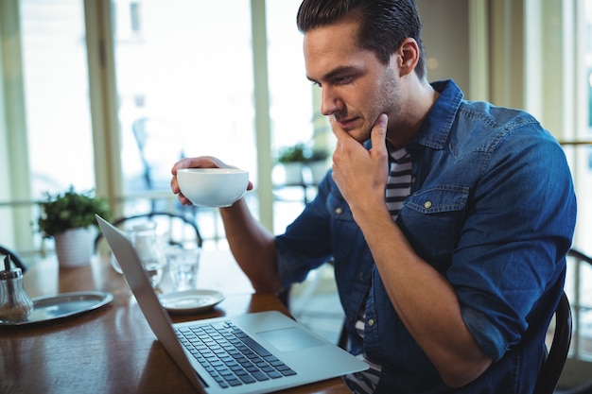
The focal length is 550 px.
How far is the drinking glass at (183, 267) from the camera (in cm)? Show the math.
Opposite edges: (181, 248), (181, 290)
Real size ≈ 10.3 cm
Size in pixels = 290 − 248 = 42 px
Distance = focal length × real size / size in pixels = 550 × 10.3 / 42 = 134.9 cm
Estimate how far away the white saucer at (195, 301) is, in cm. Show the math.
Opposite edges: (161, 305), (224, 298)
Real size ≈ 14.1 cm
Size in pixels = √((224 − 161)² + (305 − 298)²) = 63 px
Distance = focal length × real size / size in pixels = 550 × 14.1 / 63 = 123.1 cm
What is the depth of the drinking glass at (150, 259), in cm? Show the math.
Opposite edges: (134, 224), (156, 289)
Real size ≈ 16.8 cm
Size in pixels = √((156 − 134)² + (289 − 224)²) = 69 px
Distance = focal length × real size / size in pixels = 550 × 16.8 / 69 = 133.9 cm
